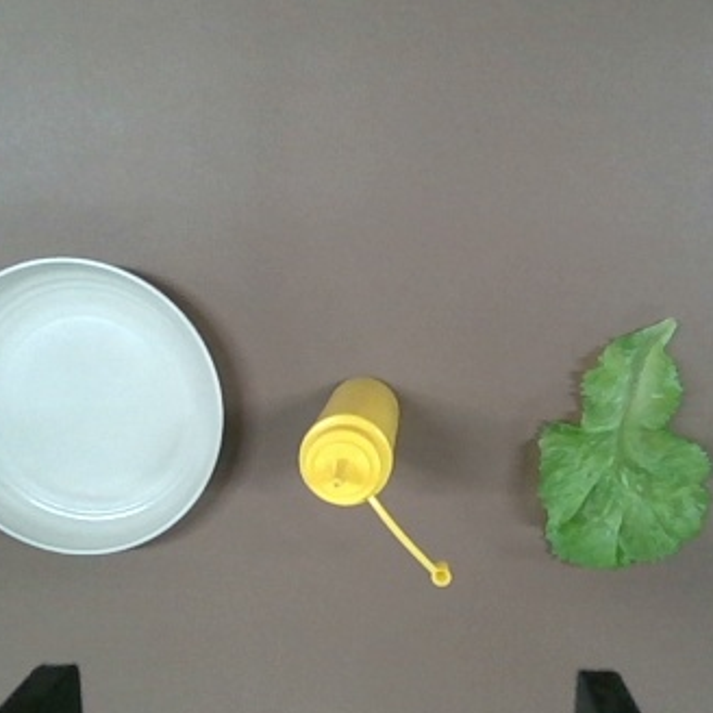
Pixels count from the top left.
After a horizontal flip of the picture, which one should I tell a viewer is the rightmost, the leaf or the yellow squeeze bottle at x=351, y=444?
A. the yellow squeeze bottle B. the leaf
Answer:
A
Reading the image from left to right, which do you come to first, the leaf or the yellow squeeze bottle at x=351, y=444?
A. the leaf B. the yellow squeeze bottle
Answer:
B
